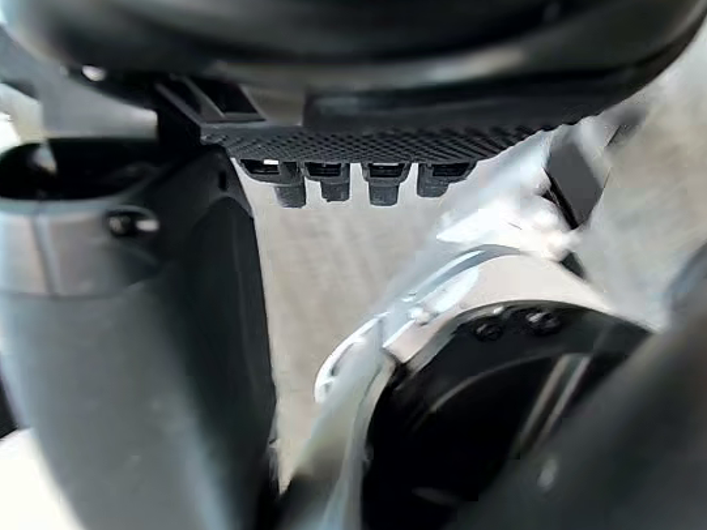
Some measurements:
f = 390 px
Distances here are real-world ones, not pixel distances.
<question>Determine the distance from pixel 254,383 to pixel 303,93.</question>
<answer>4.3 centimetres</answer>
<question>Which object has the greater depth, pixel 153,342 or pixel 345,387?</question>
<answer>Pixel 345,387</answer>
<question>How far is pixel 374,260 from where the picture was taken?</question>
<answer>79.8 centimetres</answer>
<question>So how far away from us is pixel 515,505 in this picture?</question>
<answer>6.7 centimetres</answer>
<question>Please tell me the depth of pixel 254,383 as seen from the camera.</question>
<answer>6.2 centimetres</answer>
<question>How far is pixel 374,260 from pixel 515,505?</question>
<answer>73.3 centimetres</answer>
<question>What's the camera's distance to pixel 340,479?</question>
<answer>6.6 centimetres</answer>
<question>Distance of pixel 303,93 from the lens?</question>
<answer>5.2 centimetres</answer>
